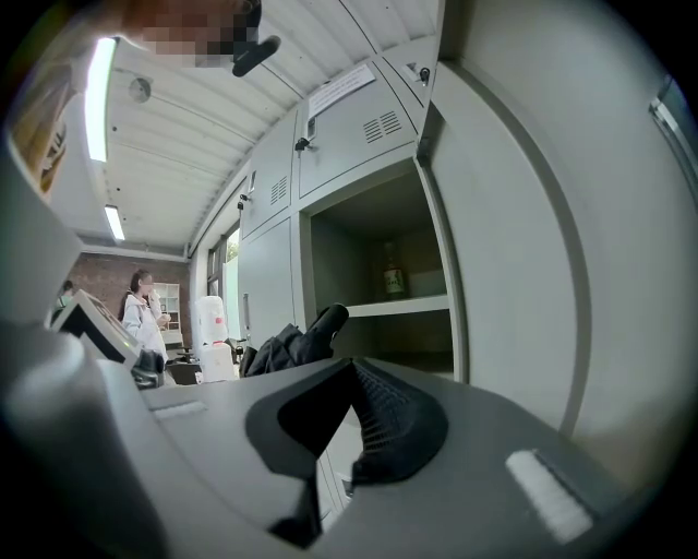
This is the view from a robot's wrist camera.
Operator: Locate the umbrella with one point.
Robot: column 289, row 342
Operator: Does this frame include the small bottle?
Robot: Yes.
